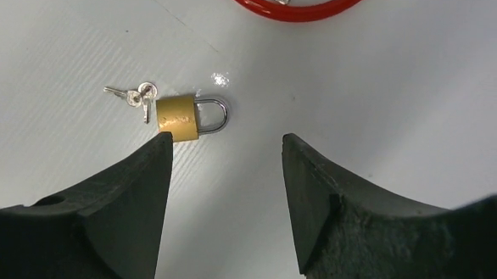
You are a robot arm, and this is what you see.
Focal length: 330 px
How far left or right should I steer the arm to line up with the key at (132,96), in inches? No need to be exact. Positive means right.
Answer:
-3
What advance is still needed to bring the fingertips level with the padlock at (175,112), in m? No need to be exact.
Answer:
0.08
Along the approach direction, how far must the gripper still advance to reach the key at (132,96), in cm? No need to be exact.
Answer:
10
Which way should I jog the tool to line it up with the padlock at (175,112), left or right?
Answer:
left
